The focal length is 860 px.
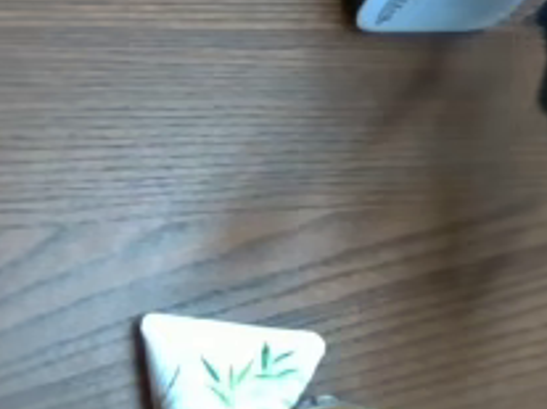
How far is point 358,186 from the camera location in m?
0.42

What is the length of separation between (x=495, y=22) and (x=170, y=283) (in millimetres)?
230

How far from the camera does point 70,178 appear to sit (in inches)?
14.92

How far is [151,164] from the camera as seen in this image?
1.287ft

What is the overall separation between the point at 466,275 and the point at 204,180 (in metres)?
0.14

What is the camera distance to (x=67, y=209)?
376mm

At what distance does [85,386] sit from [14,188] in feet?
0.29

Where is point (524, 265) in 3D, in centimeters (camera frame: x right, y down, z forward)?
(13.2, 3.2, 44.7)

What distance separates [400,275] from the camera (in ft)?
1.39

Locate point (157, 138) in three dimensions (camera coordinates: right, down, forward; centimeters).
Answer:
(-5.3, -2.9, 39.5)

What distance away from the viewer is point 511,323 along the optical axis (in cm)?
43.8

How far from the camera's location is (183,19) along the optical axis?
411 mm

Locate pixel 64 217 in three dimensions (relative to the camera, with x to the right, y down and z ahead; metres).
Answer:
(-0.090, 0.006, 0.375)

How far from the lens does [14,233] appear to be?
36.7 cm

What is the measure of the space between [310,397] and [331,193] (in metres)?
0.10

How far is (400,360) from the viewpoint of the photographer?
1.357ft

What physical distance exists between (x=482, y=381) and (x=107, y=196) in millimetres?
206
